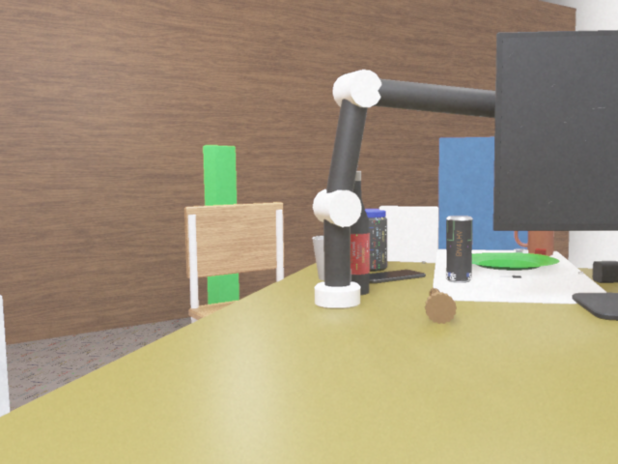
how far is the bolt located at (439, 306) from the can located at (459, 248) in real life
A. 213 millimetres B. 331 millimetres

B

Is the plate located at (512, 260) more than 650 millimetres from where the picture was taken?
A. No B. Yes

B

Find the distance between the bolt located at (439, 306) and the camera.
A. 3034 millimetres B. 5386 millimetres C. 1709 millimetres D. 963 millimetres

D

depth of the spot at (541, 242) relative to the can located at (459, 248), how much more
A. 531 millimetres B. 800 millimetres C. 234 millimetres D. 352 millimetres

D

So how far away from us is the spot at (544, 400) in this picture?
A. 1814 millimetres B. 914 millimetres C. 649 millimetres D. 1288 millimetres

C

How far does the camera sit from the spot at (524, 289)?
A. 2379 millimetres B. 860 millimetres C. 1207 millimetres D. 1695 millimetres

C

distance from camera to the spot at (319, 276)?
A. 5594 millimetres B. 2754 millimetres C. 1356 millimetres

C

